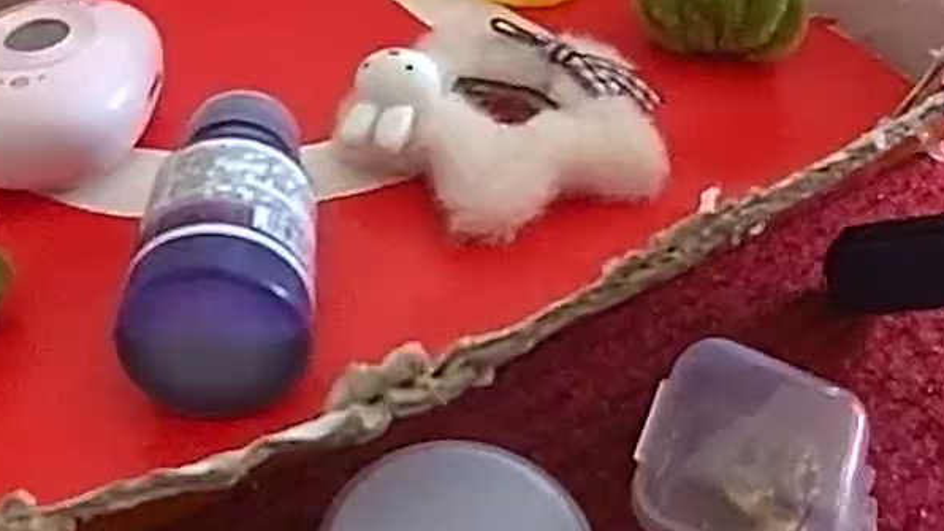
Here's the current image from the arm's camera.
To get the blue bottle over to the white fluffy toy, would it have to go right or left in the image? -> Right.
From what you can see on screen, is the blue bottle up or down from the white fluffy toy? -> Down.
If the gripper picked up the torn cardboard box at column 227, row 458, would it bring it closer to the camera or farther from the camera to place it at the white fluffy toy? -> Farther.
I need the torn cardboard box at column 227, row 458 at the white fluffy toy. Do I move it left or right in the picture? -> Right.
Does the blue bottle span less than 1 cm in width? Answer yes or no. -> No.
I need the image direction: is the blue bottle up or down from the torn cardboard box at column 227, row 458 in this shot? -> Up.
